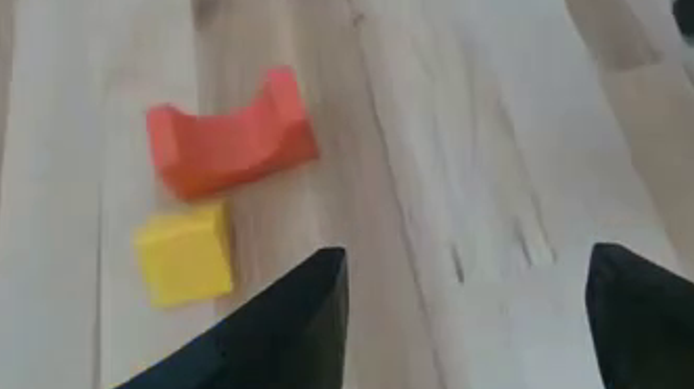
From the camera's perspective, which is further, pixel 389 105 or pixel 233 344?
pixel 389 105

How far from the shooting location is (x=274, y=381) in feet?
0.22

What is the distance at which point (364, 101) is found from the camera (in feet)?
0.98

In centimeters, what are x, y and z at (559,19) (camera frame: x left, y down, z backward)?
(-10.0, -8.2, -30.7)

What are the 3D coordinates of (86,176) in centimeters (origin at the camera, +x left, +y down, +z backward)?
(11.1, -0.8, -30.0)

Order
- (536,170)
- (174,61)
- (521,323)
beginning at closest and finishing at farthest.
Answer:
(521,323) < (536,170) < (174,61)

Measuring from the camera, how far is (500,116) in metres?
0.29

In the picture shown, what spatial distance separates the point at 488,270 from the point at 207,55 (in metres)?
0.17

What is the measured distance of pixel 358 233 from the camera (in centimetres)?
27.2

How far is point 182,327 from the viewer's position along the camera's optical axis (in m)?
0.26

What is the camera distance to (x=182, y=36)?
1.081ft

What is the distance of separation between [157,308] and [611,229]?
0.586 ft

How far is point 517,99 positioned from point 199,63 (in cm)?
14.8

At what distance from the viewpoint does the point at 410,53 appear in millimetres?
309

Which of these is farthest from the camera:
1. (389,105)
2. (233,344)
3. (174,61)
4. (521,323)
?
(174,61)

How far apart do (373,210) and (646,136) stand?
0.391 ft

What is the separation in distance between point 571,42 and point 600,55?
14mm

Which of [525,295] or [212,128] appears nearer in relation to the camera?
[525,295]

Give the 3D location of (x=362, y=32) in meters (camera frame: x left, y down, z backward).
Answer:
(-0.008, -0.077, -0.317)

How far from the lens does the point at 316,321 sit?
81 millimetres

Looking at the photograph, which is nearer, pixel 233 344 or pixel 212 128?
pixel 233 344

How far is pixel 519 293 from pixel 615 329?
165 millimetres

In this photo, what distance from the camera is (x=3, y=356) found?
0.879 ft
